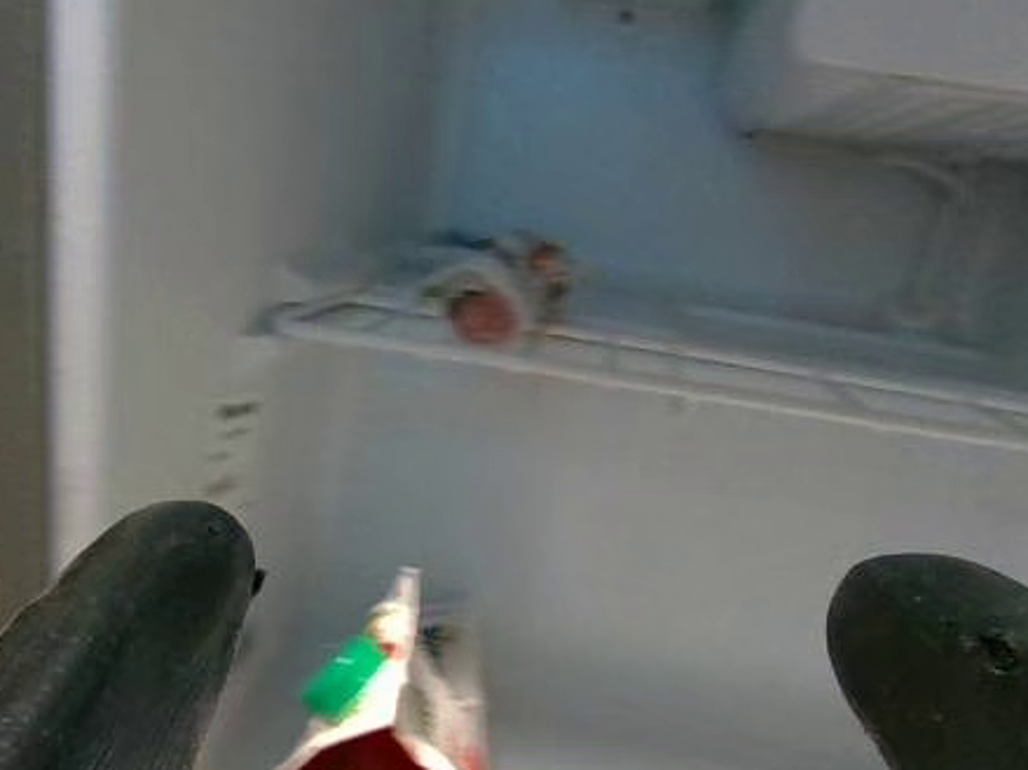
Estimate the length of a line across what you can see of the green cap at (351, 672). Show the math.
Actual span: about 2.8 cm
Opposite edges: (312, 712), (378, 646)
Span in pixels = sqrt((378 - 312)^2 + (712 - 646)^2) = 93 px
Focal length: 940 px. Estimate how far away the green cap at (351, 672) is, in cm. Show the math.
Distance from the camera = focal length * actual span / span in pixels = 940 * 2.8 / 93 = 28.3 cm
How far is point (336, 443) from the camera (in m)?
0.416
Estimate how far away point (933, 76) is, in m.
0.281
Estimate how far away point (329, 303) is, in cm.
35.4
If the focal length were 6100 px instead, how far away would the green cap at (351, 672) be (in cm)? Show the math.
Distance from the camera = focal length * actual span / span in pixels = 6100 * 2.8 / 93 = 183.7 cm
